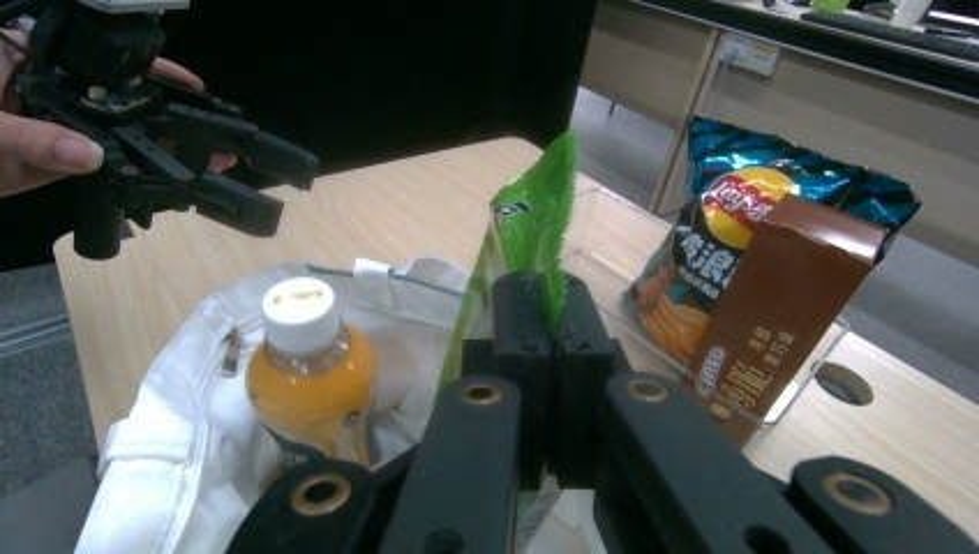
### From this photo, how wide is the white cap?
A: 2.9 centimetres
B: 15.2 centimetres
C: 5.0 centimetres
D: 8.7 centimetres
A: 2.9 centimetres

